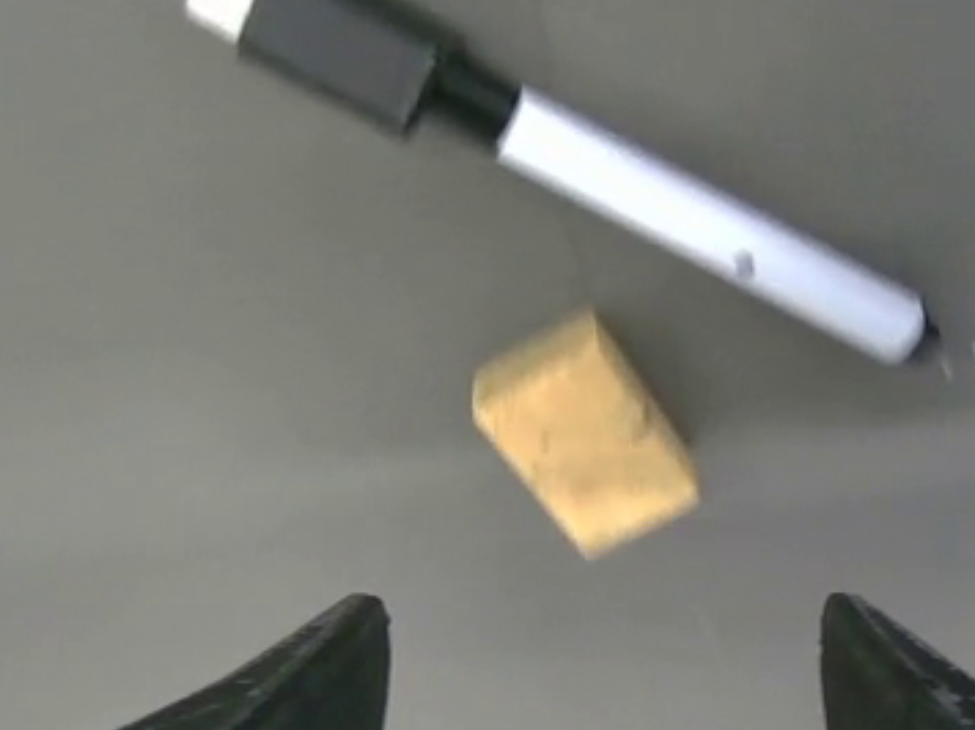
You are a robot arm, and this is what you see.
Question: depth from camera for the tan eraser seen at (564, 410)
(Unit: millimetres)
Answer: Roughly 161 mm.

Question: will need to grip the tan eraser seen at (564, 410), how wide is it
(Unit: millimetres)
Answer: Roughly 23 mm.

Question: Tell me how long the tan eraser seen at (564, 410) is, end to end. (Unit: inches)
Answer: Roughly 1.4 in.

